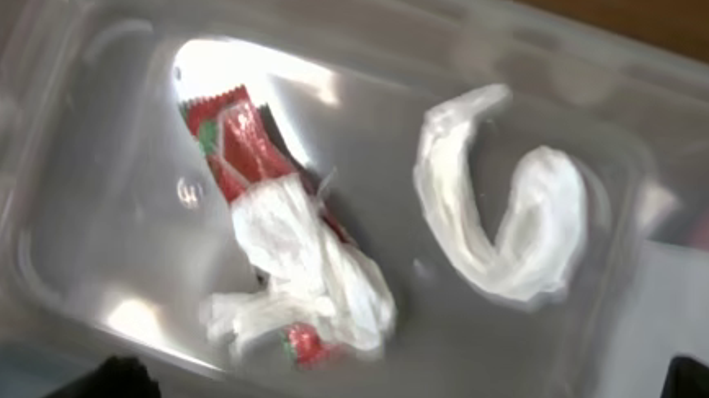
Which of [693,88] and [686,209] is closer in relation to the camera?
[693,88]

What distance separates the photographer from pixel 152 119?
0.903ft

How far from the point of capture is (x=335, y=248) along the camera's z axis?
0.761ft

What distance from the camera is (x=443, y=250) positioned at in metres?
0.250

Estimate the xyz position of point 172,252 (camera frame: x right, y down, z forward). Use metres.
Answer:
(-0.089, 0.026, 0.271)

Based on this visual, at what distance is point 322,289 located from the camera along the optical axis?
237 mm

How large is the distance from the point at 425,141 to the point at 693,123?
10.9 cm

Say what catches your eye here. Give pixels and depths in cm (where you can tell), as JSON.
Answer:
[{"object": "clear tub", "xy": [703, 131]}, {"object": "red-and-white wrapper", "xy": [232, 145], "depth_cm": 24.6}]

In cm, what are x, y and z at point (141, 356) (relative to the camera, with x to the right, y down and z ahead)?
(-10.4, 7.7, 27.1)

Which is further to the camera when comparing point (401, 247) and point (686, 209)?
point (401, 247)

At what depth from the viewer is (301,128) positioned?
0.263m

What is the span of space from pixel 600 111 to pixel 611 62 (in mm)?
59

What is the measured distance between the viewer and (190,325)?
0.268 m

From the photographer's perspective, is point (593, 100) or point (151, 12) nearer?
point (593, 100)

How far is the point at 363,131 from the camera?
0.846 ft

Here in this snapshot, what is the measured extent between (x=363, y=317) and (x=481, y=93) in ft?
0.357

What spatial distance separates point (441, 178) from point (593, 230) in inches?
3.04

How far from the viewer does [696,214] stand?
0.647 ft
